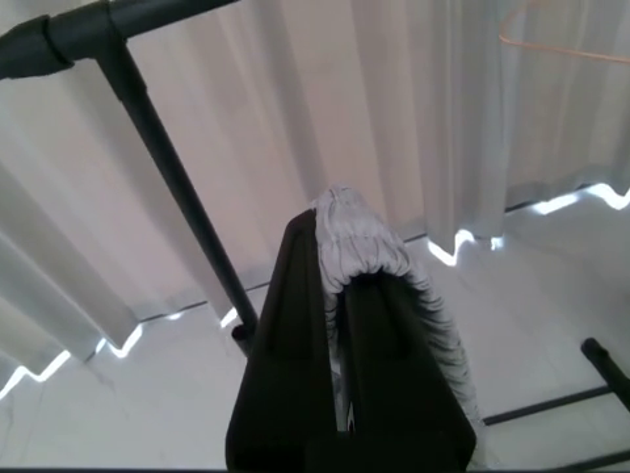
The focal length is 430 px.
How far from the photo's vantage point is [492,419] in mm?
1116

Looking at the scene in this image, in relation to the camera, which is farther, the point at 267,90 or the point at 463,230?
the point at 463,230

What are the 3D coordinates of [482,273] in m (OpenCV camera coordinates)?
(0.551, 0.123, 1.446)

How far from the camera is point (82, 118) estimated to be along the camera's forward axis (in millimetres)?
984

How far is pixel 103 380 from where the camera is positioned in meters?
1.459

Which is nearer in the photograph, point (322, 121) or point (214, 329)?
point (322, 121)

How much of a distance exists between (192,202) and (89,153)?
31.95 inches

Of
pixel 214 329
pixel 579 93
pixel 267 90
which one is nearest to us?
pixel 267 90

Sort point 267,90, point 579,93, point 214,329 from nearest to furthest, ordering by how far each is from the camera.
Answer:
1. point 267,90
2. point 579,93
3. point 214,329

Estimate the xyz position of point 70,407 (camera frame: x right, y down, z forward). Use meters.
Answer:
(-0.841, 0.590, 1.408)

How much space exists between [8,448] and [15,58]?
62.81 inches

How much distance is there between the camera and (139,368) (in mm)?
1463

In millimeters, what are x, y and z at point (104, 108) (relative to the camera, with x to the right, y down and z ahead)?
(-509, -311, 1001)

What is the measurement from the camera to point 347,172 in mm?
1311

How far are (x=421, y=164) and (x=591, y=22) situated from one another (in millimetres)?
539

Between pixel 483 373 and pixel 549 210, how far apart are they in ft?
2.239

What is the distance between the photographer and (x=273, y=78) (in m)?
1.036

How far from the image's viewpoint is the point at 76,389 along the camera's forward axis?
145.3 cm

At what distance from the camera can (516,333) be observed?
4.196ft

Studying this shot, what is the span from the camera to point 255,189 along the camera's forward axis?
1.281 meters

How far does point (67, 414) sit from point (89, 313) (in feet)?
1.159

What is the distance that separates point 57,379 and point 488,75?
67.67 inches

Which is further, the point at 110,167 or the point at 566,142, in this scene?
the point at 566,142
